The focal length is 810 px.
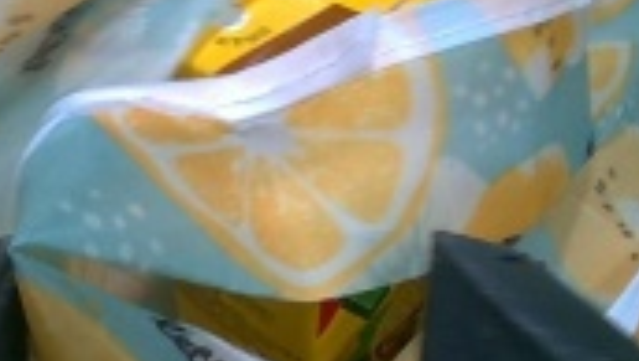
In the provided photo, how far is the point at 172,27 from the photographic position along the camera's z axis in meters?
0.110

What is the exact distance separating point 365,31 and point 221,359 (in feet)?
0.147

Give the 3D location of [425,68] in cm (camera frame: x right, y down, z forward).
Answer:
(1.3, -1.4, 10.8)

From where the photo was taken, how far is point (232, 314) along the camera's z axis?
9.8 cm

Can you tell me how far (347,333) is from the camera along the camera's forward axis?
10.2 cm

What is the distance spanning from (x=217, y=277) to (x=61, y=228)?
19 millimetres

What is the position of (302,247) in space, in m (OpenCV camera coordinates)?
(-0.002, 0.008, 0.095)

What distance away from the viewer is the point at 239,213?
0.092 m

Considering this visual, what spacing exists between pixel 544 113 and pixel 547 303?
0.046 m

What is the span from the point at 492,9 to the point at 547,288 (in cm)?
4.4

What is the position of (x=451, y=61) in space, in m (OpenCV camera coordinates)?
(0.016, -0.015, 0.111)

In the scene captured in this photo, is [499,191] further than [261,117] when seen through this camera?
Yes

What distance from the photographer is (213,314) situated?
97 mm

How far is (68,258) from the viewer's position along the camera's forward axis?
88mm

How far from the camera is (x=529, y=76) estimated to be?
12.1 cm

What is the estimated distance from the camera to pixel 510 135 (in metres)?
0.118

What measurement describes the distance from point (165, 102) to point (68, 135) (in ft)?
0.039

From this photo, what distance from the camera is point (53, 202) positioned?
3.43 inches
